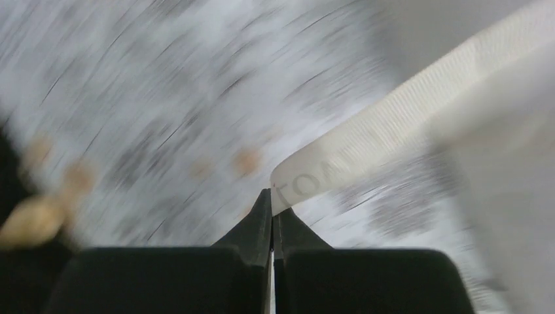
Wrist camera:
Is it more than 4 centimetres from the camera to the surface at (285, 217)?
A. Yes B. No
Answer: A. Yes
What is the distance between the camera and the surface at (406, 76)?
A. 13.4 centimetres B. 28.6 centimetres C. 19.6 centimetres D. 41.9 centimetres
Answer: C. 19.6 centimetres
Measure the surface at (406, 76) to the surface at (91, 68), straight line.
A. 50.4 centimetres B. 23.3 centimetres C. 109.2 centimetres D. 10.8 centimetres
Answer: B. 23.3 centimetres
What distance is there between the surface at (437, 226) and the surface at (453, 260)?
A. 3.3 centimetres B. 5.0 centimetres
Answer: A. 3.3 centimetres
